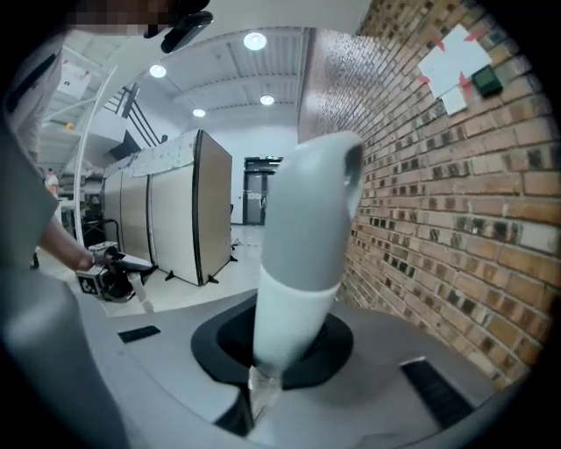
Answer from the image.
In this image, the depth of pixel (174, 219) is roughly 128 centimetres.
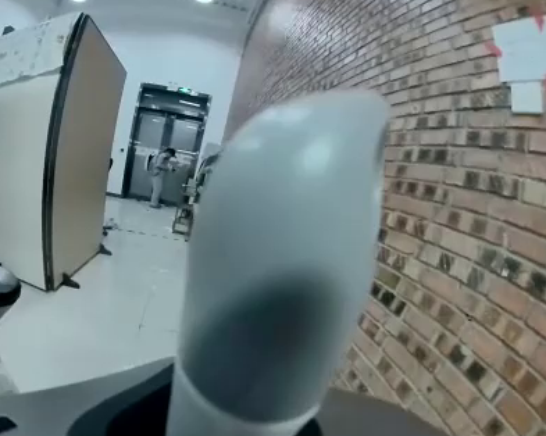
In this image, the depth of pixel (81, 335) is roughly 66 centimetres.
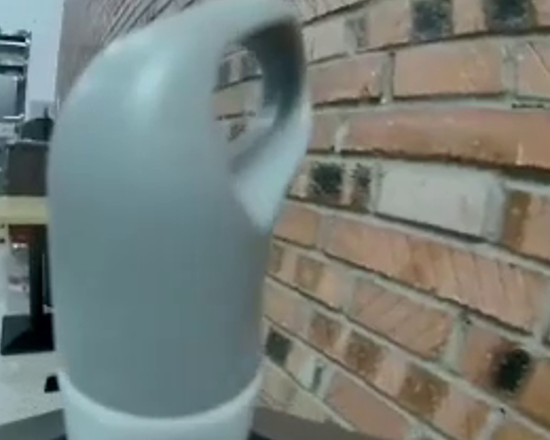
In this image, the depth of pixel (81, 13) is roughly 209 centimetres.
